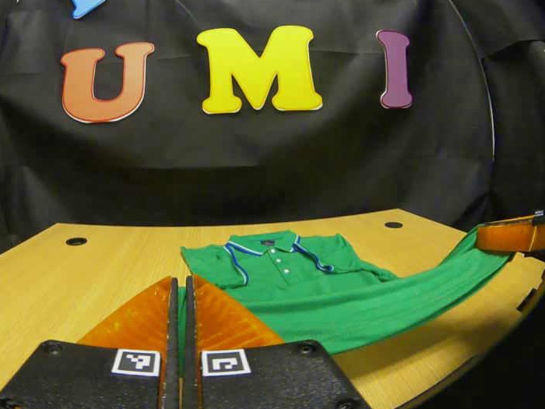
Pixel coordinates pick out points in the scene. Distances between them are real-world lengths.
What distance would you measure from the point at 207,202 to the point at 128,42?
61.3 centimetres

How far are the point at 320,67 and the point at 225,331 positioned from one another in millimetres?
790

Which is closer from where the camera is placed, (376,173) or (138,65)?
(138,65)

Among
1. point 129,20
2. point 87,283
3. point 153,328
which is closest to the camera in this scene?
point 153,328

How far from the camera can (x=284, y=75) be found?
0.642m

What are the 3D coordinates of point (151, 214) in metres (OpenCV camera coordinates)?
(-0.342, 0.038, 0.652)

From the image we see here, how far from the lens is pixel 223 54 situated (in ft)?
1.901

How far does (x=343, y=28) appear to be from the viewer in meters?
0.633

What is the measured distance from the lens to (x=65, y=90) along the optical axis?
1.553 ft

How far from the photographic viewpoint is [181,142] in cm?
62.2

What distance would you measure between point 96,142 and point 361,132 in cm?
81.5

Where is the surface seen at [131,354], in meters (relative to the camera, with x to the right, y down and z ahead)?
(-0.037, 0.056, 0.056)

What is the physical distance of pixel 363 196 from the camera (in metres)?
0.815

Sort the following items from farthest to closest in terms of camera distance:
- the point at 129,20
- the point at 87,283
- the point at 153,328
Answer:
the point at 129,20 → the point at 87,283 → the point at 153,328

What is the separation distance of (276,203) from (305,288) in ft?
1.326

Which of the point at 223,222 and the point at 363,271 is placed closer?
the point at 363,271

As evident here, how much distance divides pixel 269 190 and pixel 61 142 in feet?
2.131

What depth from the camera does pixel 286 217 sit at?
2.469ft

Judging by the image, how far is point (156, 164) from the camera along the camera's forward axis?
0.614m

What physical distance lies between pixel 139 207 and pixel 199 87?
43.3 centimetres

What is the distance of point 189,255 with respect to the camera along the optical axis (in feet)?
1.520

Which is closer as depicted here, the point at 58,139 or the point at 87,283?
the point at 87,283

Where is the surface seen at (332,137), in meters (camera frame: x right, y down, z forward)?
(0.192, -0.219, 0.725)
